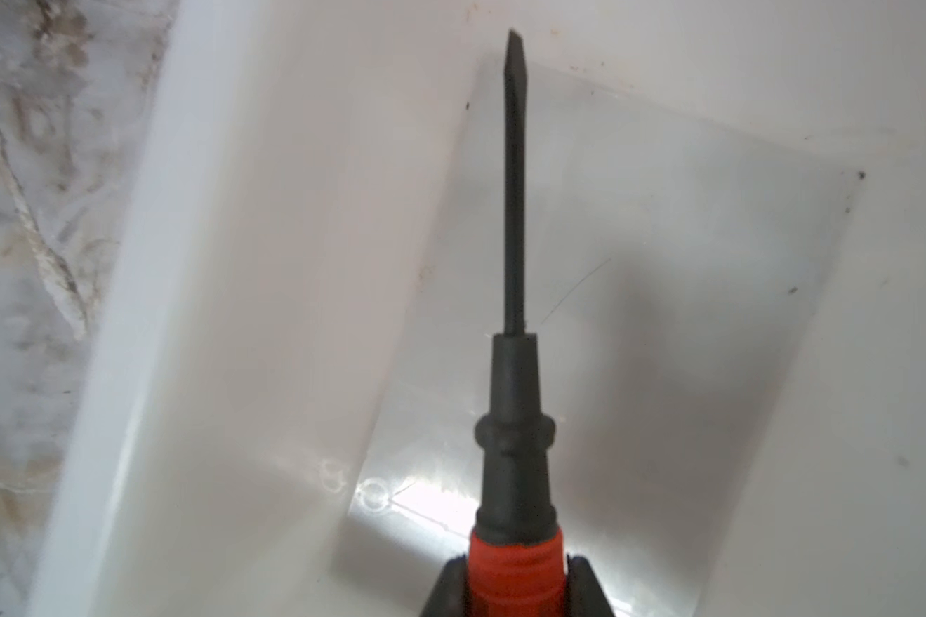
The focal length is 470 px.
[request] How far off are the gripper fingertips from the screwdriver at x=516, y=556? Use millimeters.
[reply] 20 millimeters
